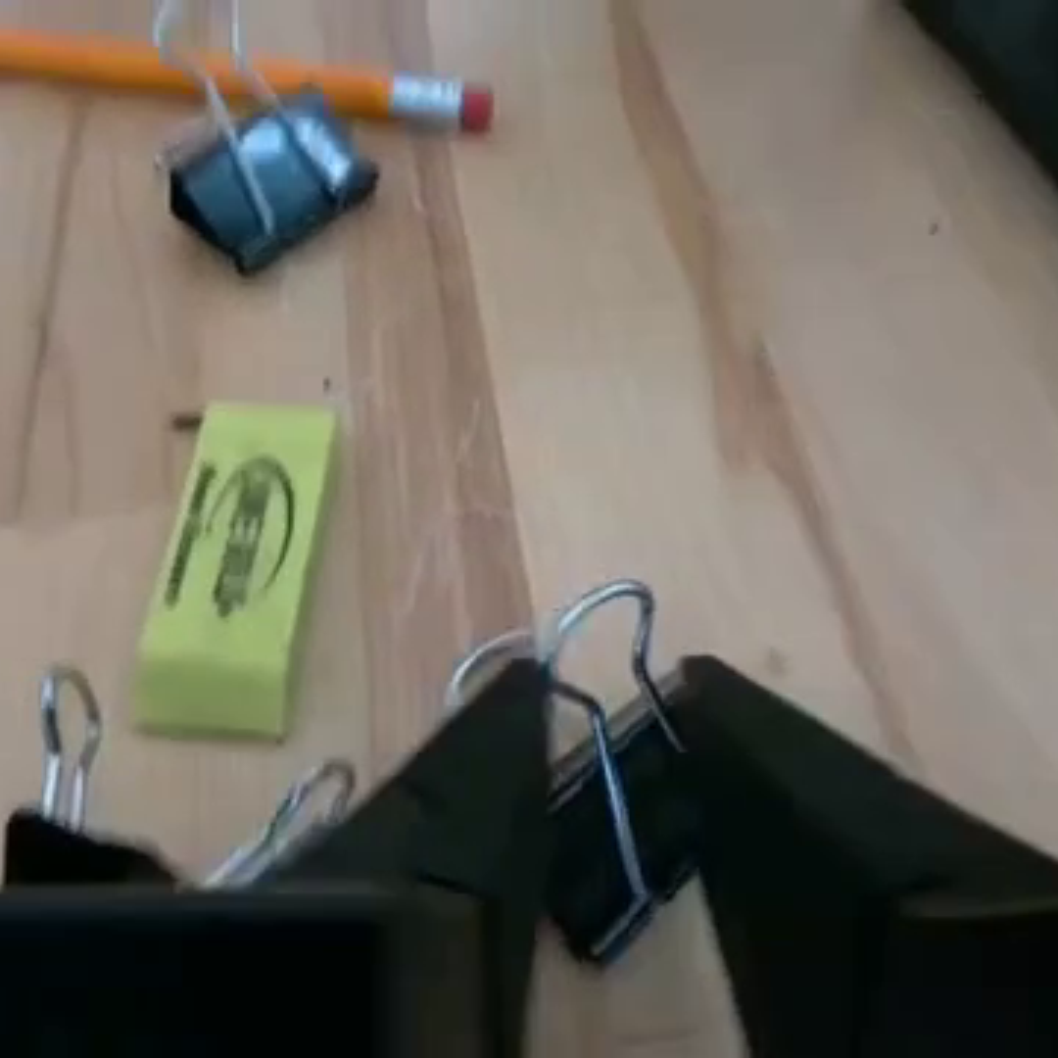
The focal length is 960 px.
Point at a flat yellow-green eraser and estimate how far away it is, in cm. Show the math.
Location: (245, 559)
Endpoints: (206, 734), (263, 404)
Size in pixels = √((263 - 206)² + (734 - 404)²) = 335 px
True size ≈ 4.9 cm
Distance = focal length × true size / size in pixels = 960 × 4.9 / 335 = 14.0 cm
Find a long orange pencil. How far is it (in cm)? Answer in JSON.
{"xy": [13, 48], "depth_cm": 18.6}
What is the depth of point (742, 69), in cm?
20.0
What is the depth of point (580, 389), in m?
0.155
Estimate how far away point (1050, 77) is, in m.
0.191
